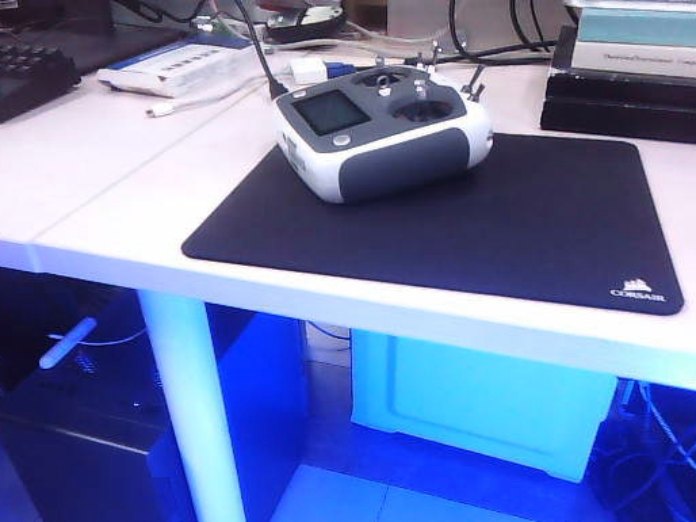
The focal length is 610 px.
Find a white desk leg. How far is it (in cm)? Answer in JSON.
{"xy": [176, 319], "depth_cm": 54.8}
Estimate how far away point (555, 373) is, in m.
1.045
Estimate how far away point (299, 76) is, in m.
0.722
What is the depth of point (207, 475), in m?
0.699
